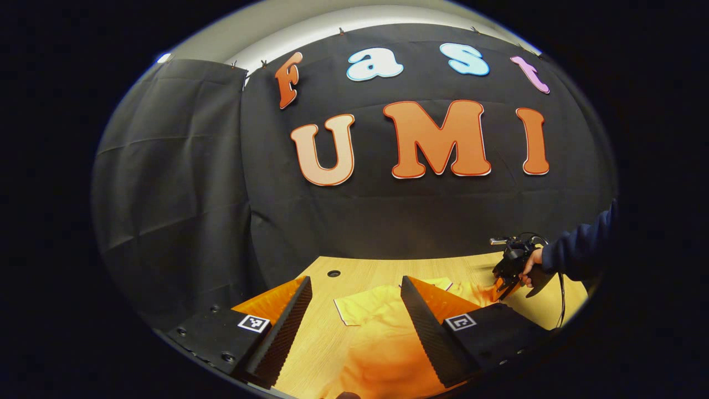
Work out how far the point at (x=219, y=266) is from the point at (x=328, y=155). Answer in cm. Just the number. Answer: 80.1
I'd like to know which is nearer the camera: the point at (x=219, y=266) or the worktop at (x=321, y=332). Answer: worktop at (x=321, y=332)
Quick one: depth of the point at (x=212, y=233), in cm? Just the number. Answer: 62.7
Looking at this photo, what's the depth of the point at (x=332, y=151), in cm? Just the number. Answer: 70.6
